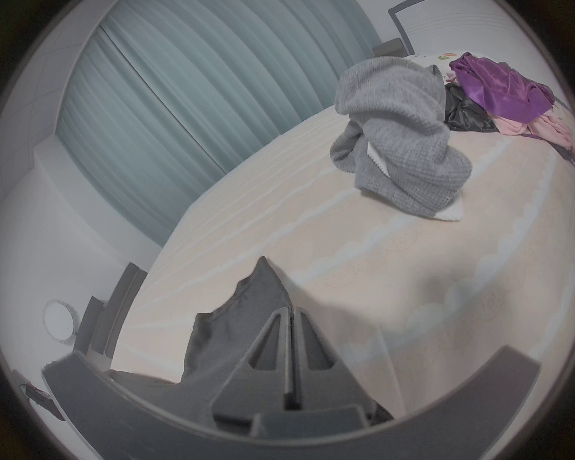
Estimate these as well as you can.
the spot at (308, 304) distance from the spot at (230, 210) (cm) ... 35
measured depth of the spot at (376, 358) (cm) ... 7
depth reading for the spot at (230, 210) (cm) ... 40
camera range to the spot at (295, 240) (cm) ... 18
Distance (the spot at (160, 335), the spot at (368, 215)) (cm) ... 41
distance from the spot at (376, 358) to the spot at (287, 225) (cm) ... 17
